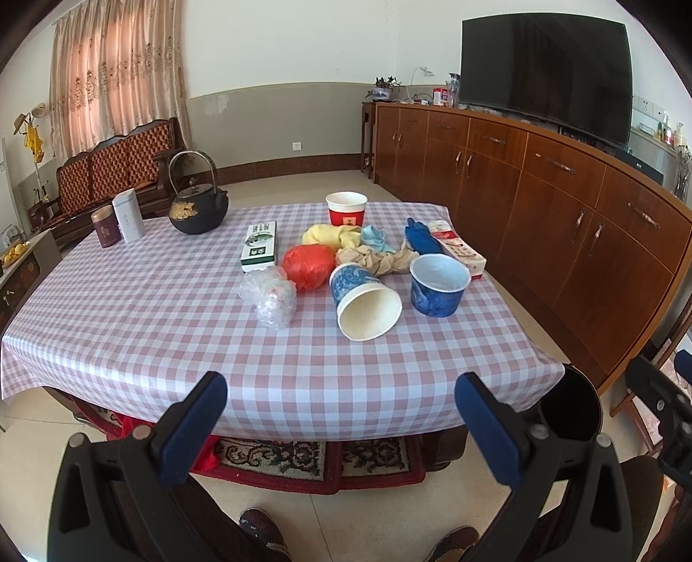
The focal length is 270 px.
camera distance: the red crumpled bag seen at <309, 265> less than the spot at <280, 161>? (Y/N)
Y.
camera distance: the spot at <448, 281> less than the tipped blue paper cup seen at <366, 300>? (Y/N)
N.
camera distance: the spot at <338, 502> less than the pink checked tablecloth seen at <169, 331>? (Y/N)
N.
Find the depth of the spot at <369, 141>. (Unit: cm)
~233 centimetres.
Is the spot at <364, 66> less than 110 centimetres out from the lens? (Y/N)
N.
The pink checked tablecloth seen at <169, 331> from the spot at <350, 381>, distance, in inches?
~10 inches.
